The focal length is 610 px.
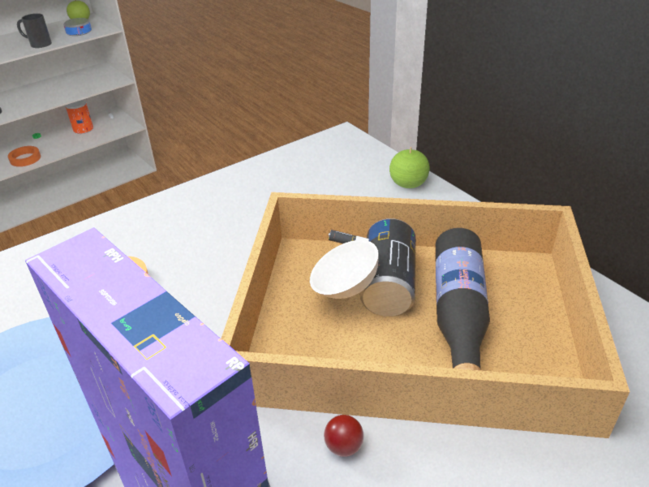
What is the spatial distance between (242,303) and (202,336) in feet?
1.077

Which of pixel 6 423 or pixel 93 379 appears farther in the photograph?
pixel 6 423

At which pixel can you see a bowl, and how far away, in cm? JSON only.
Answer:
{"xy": [345, 269], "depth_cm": 75.0}

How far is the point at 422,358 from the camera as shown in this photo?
2.301ft

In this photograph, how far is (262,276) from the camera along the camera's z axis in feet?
2.519

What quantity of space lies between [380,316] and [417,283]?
79mm

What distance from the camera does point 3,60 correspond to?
1.895m

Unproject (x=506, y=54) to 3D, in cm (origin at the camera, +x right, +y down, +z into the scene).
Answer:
(31.1, -32.2, 104.4)

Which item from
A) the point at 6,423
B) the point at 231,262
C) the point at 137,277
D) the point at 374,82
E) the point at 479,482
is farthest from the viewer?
the point at 374,82

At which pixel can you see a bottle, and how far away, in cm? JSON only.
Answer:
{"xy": [462, 295], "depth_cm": 69.4}

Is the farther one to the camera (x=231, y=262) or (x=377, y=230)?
(x=231, y=262)

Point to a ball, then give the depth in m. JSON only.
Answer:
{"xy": [343, 435], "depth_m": 0.587}

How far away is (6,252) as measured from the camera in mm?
879

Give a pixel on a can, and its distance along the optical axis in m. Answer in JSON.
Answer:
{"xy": [392, 269], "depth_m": 0.724}

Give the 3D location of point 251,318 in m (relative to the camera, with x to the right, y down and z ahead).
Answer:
(-0.086, 0.089, 0.723)

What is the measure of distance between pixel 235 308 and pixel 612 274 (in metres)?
0.697

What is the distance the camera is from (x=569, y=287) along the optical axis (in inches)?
29.24

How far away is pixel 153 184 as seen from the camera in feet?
7.721

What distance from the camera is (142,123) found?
2315 mm

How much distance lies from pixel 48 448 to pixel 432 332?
0.438 metres

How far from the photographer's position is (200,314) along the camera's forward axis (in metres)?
0.771
